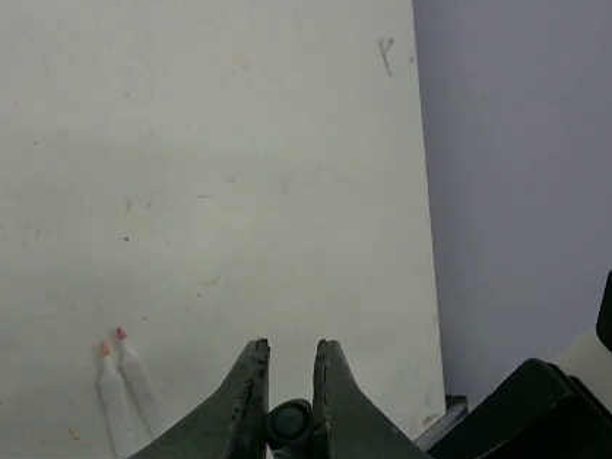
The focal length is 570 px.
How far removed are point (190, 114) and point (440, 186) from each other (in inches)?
17.54

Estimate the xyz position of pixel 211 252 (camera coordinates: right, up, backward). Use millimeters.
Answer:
(-65, -16, -393)

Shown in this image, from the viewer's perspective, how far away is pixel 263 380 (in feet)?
0.383

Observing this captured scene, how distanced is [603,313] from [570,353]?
0.082 feet

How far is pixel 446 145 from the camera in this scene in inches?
29.43

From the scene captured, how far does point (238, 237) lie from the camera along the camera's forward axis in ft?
1.371

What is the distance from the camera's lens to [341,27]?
1.857 feet

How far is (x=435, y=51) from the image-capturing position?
2.468 ft

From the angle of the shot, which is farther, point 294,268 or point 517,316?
point 517,316

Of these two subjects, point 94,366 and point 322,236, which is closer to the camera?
point 94,366

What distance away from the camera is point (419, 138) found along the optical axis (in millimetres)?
710

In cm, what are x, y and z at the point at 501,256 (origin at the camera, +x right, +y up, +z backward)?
(25.0, -3.5, -71.3)

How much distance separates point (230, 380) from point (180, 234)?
268mm

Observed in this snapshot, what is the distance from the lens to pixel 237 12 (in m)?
0.438

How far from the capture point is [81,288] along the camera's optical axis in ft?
1.015

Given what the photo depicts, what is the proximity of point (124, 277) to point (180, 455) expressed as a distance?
270 mm
